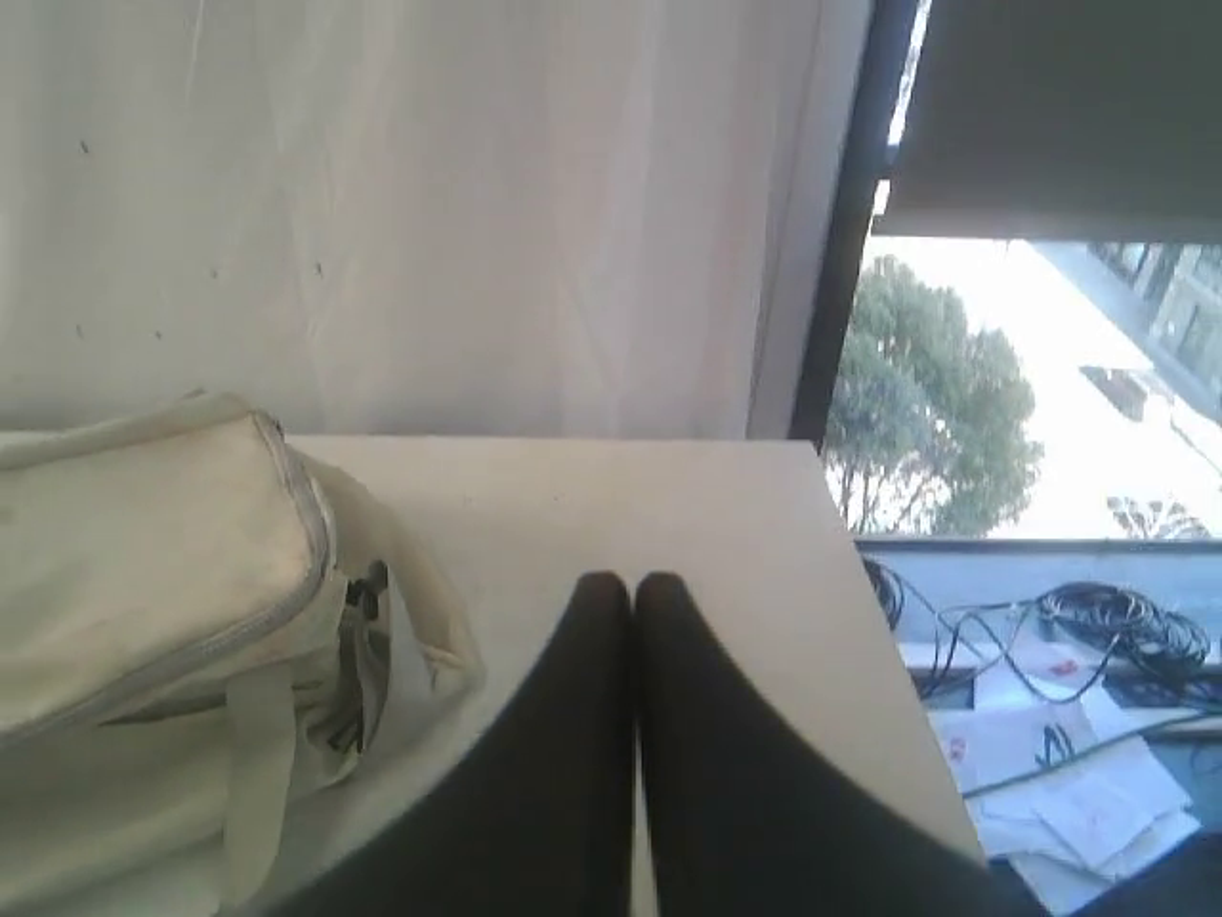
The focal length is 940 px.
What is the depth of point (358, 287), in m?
0.90
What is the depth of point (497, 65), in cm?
78.8
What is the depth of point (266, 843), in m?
0.57
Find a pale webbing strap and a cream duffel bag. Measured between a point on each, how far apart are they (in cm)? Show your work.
Pale webbing strap: at (260, 711), depth ≈ 59.8 cm
Cream duffel bag: at (205, 581), depth ≈ 61.0 cm
Difference across the image ≈ 8.9 cm
Depth difference = 61.0 - 59.8 = 1.2 cm
Straight-line distance = sqrt(difference across the image^2 + depth difference^2) = sqrt(8.9^2 + 1.2^2) = 9.0 cm
